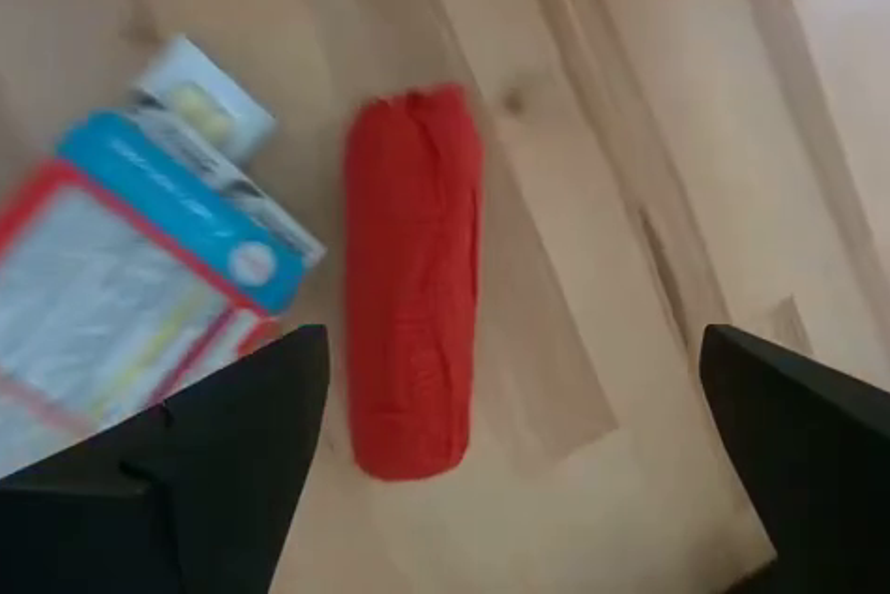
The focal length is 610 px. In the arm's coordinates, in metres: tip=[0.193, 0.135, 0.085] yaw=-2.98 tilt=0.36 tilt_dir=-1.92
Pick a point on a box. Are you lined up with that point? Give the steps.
Box: pixel (85, 332)
Going straight down, the gripper lands at: (464, 306)
Gap right in the picture ≈ -0.102 m
Gap up in the picture ≈ -0.003 m
Picture right, in the arm's axes = (cos(yaw), sin(yaw)) = (cos(-2.98), sin(-2.98)) = (-0.987, -0.161)
Picture up, in the arm's axes = (-sin(yaw), cos(yaw)) = (0.161, -0.987)
Move = gap right × picture right + gap up × picture up = -0.102 × (-0.987, -0.161) + (-0.003) × (0.161, -0.987) = (0.100, 0.019) m
Target = tip + move = (0.193, 0.135) + (0.100, 0.019) = (0.293, 0.154) m
Distance to move = √(0.100² + 0.019²) = 0.102 m
Lined up (within 0.02 m)? 0.102 ≥ 0.02, so no
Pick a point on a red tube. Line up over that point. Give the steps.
Red tube: pixel (413, 276)
Going straight down, the gripper lands at: (464, 306)
Gap right in the picture ≈ -0.016 m
Gap up in the picture ≈ 0.010 m
Picture right, in the arm's axes = (cos(yaw), sin(yaw)) = (cos(-2.98), sin(-2.98)) = (-0.987, -0.161)
Picture up, in the arm's axes = (-sin(yaw), cos(yaw)) = (0.161, -0.987)
Move = gap right × picture right + gap up × picture up = -0.016 × (-0.987, -0.161) + 0.010 × (0.161, -0.987) = (0.017, -0.007) m
Target = tip + move = (0.193, 0.135) + (0.017, -0.007) = (0.210, 0.128) m
Distance to move = √(0.017² + (-0.007)²) = 0.018 m
Lined up to begin with (within 0.02 m)? 0.018 < 0.02, so yes
